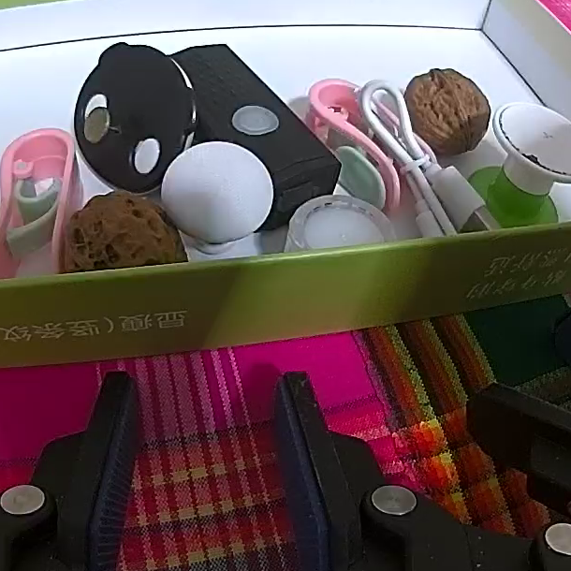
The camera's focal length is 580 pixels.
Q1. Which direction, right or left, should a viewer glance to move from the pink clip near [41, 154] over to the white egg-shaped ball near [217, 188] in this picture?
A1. right

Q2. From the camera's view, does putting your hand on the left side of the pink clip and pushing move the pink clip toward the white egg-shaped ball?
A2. yes

